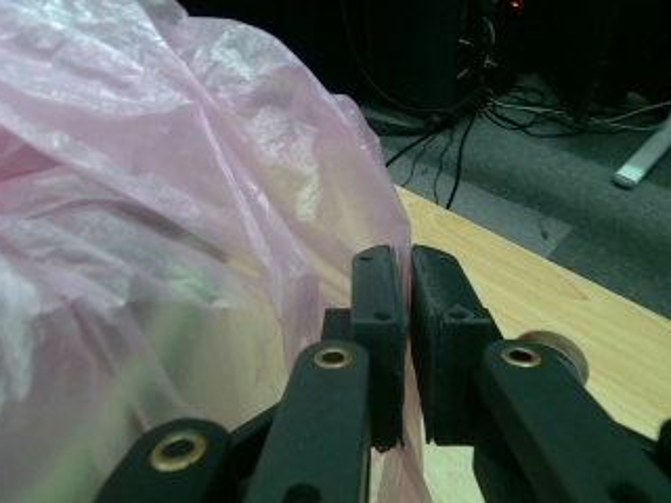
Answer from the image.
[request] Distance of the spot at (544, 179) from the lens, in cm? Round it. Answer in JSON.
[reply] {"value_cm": 145}
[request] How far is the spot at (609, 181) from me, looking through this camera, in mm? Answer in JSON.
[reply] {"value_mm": 1411}
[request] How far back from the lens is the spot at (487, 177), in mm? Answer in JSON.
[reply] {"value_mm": 1478}
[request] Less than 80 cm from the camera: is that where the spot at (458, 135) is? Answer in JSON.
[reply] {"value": false}
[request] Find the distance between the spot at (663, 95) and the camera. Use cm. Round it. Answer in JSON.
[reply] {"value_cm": 158}
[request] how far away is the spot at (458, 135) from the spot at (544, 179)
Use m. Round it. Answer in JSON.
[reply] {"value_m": 0.37}
